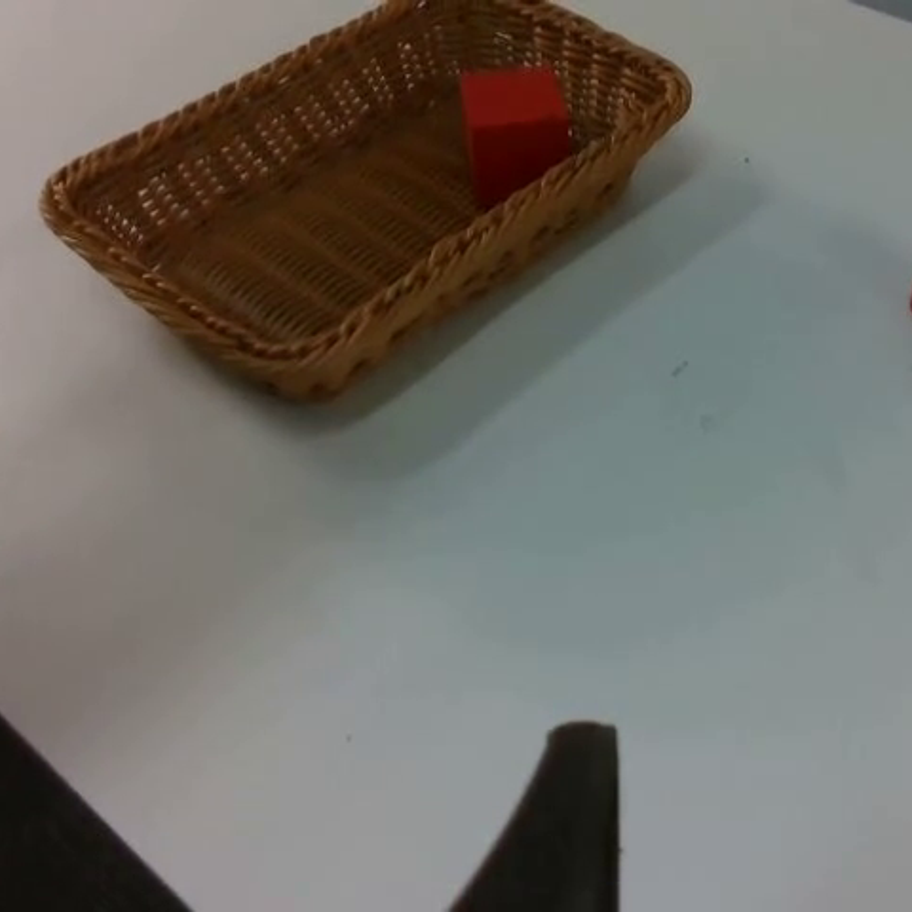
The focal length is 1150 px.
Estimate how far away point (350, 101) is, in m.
0.645
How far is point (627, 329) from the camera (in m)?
0.573
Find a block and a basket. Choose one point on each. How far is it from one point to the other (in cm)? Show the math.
Block: at (515, 114), depth ≈ 57.8 cm
Basket: at (291, 219), depth ≈ 61.4 cm
Difference in the image plane ≈ 12.8 cm
Depth difference = 61.4 - 57.8 = 3.6 cm
Total distance = √(difference in the image plane² + depth difference²) = √(12.8² + 3.6²) = 13.3 cm
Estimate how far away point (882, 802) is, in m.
0.408
